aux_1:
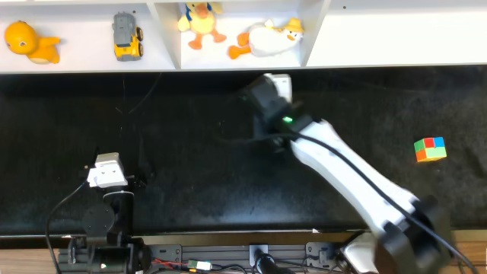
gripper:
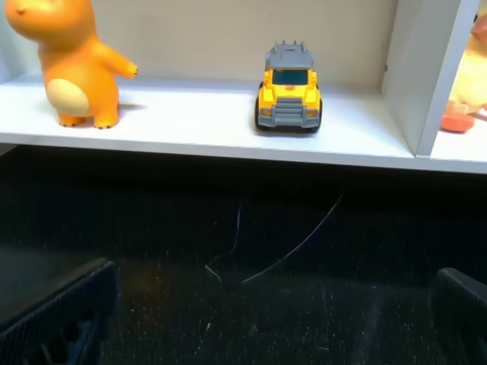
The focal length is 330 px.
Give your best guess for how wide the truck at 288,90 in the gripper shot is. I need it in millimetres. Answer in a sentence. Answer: Width-wise, the truck at 288,90 in the gripper shot comes in at 54 mm.
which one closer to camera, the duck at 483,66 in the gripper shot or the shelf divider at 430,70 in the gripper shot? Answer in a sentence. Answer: Weighing the duck at 483,66 in the gripper shot against the shelf divider at 430,70 in the gripper shot for camera distance, the nearer is the shelf divider.
